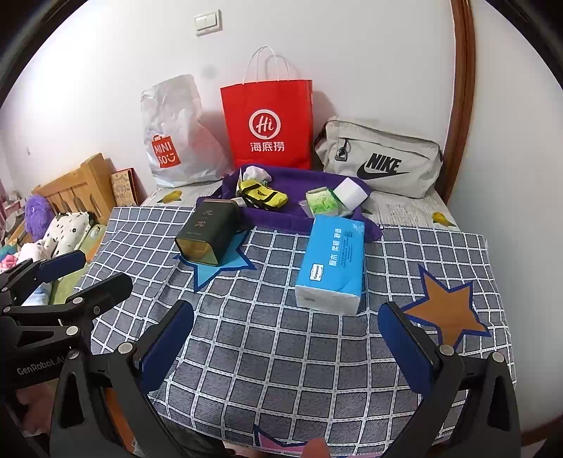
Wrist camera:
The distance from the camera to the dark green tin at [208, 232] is 0.346 m.
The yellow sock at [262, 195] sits 0.469 m from the camera.
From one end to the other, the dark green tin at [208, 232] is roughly 0.144 m.
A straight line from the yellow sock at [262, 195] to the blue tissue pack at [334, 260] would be 0.246 m long.
